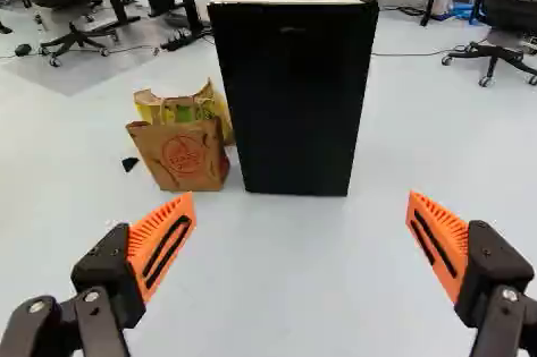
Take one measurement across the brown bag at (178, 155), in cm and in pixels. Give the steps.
Physical size ≈ 33.6 cm
Endpoints: (142, 157), (225, 153)
Apparent size = √((225 − 142)² + (157 − 153)²) = 83 px
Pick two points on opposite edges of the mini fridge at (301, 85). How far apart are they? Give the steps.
Physical size ≈ 43.9 cm
Endpoints: (225, 85), (365, 85)
Apparent size = 365 − 225 = 140 px
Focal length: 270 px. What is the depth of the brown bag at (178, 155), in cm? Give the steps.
Distance = focal length × physical size / apparent size = 270 × 33.6 / 83 = 109.3 cm
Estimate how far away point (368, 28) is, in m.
0.72
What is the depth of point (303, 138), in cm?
98.4
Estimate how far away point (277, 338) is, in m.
0.79
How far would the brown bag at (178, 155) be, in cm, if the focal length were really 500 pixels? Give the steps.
Distance = focal length × physical size / apparent size = 500 × 33.6 / 83 = 202.4 cm
